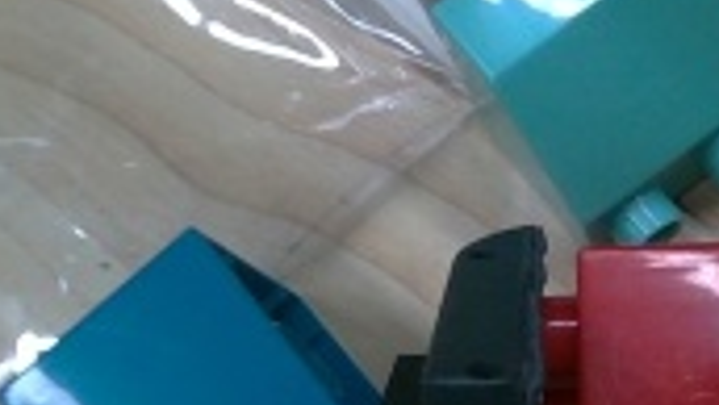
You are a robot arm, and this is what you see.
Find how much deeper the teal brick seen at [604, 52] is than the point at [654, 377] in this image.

approx. 26 mm

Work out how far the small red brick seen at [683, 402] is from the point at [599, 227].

approx. 40 mm

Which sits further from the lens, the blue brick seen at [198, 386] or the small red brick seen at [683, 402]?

the blue brick

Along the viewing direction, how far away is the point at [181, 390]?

approx. 104 mm

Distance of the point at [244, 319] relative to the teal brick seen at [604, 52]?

approx. 52 mm

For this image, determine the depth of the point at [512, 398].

approx. 70 mm

